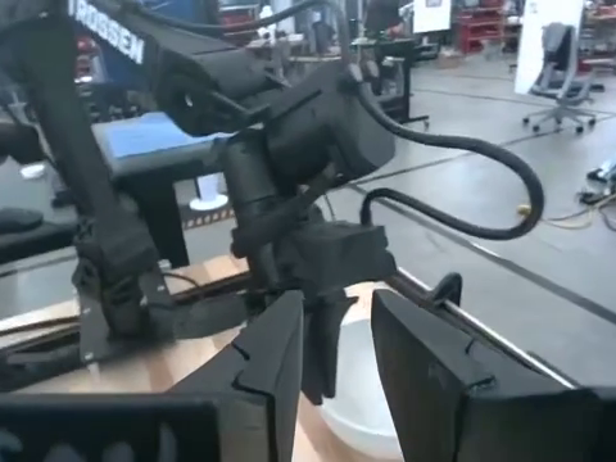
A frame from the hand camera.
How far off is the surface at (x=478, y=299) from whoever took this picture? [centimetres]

203.0 cm

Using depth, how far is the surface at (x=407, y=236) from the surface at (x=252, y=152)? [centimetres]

245.9 cm

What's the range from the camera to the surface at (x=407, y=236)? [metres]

2.669 m

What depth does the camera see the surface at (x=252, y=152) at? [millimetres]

305 mm

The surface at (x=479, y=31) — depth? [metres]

5.570 m

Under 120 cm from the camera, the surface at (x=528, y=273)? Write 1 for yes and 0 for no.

0

